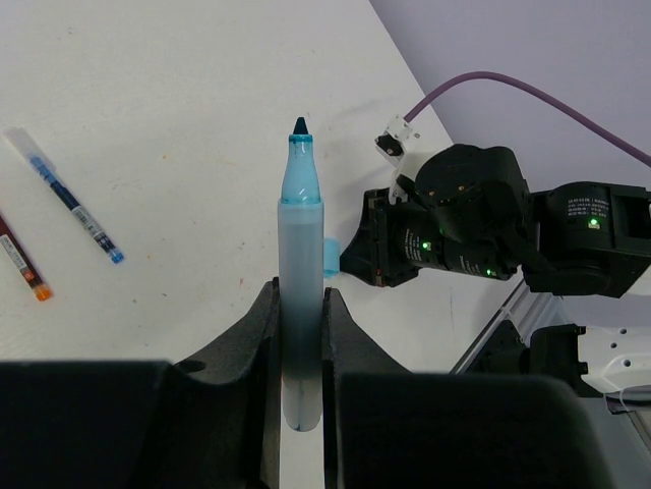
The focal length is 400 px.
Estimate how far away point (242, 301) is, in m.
0.409
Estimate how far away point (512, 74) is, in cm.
64.9
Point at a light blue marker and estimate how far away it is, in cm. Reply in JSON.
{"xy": [301, 245], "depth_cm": 11.9}
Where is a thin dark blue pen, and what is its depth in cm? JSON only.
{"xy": [73, 201], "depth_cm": 34.3}
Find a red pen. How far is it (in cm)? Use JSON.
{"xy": [22, 259], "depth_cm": 31.0}
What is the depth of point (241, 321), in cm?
10.7
